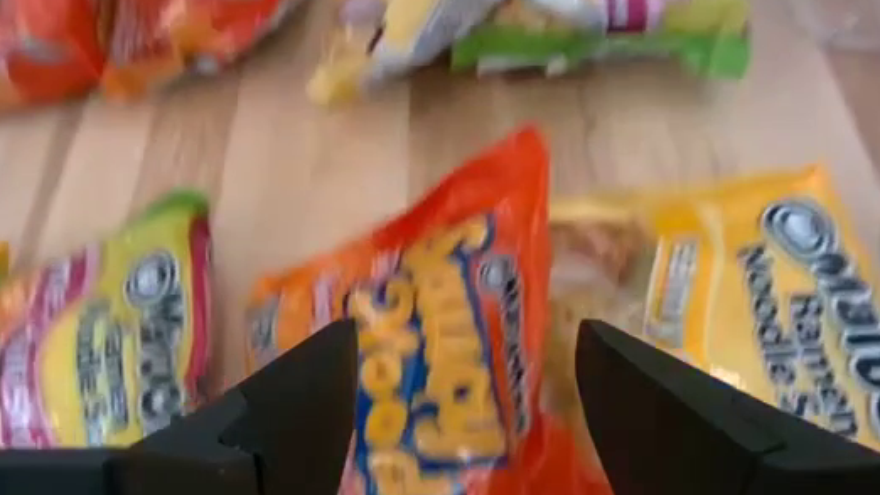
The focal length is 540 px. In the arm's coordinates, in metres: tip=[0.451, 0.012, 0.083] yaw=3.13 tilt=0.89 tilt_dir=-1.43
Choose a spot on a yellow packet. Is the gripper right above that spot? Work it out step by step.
Yellow packet: at (725, 270)
Where the gripper would land: (488, 392)
Offset right in the picture ~ 0.069 m
Offset up in the picture ~ 0.033 m
Picture right, in the arm's axes = (cos(yaw), sin(yaw)) = (cos(3.13), sin(3.13)) = (-1.000, 0.012)
Picture up, in the arm's axes = (-sin(yaw), cos(yaw)) = (-0.012, -1.000)
Move = offset right * picture right + offset up * picture up = 0.069 * (-1.000, 0.012) + 0.033 * (-0.012, -1.000) = (-0.069, -0.032) m
Target = tip + move = (0.451, 0.012) + (-0.069, -0.032) = (0.382, -0.020) m
Distance to move = sqrt((-0.069)**2 + (-0.032)**2) = 0.076 m
Lined up (within 0.02 m)? 0.076 >= 0.02, so no
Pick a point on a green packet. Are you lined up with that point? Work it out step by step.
Green packet: at (498, 47)
Where the gripper would land: (488, 392)
Offset right in the picture ~ 0.011 m
Offset up in the picture ~ 0.158 m
Picture right, in the arm's axes = (cos(yaw), sin(yaw)) = (cos(3.13), sin(3.13)) = (-1.000, 0.012)
Picture up, in the arm's axes = (-sin(yaw), cos(yaw)) = (-0.012, -1.000)
Move = offset right * picture right + offset up * picture up = 0.011 * (-1.000, 0.012) + 0.158 * (-0.012, -1.000) = (-0.013, -0.158) m
Target = tip + move = (0.451, 0.012) + (-0.013, -0.158) = (0.438, -0.146) m
Distance to move = sqrt((-0.013)**2 + (-0.158)**2) = 0.159 m
Lined up (within 0.02 m)? 0.159 >= 0.02, so no
